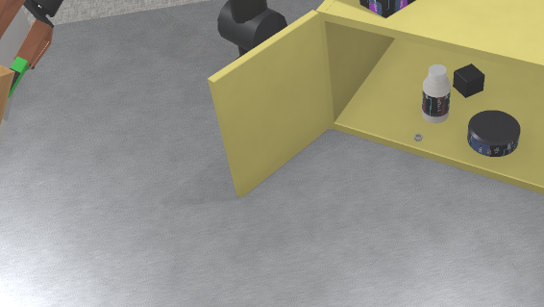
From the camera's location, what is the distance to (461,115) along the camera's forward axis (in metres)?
1.162

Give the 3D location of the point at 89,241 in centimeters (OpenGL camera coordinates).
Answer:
(-28.5, -13.7, -109.6)

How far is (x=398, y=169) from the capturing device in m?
1.113

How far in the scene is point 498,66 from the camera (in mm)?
1240

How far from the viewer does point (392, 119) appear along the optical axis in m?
1.176

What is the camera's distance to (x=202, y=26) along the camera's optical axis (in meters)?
1.479

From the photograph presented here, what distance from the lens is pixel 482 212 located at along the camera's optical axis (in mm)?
1029

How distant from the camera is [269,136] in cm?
108.6

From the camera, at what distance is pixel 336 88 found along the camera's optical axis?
45.43 inches

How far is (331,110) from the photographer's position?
1.168 meters

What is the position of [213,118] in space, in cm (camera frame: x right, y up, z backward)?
(-10.7, 6.5, -126.2)
